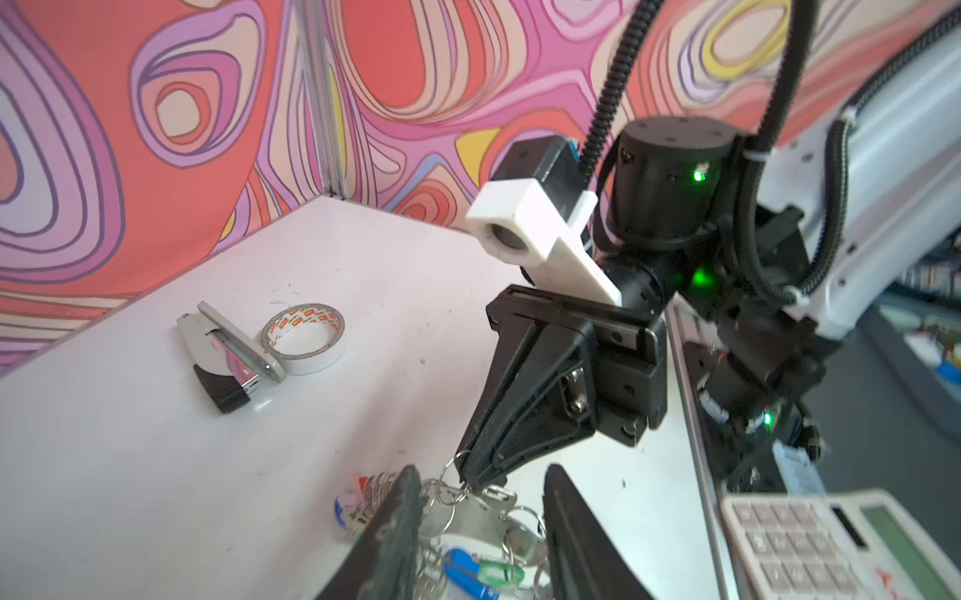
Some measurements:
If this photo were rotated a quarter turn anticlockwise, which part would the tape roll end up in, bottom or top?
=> bottom
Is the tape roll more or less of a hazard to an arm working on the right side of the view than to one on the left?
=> less
